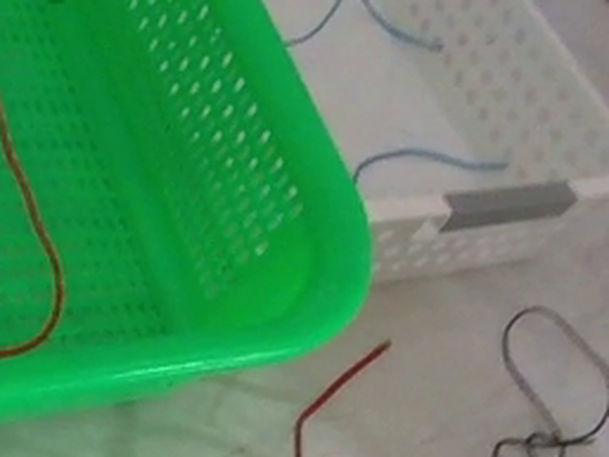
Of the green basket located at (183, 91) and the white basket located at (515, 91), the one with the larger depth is the white basket.
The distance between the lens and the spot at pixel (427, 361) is 46.2 cm.
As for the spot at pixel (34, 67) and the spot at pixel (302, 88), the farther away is the spot at pixel (34, 67).
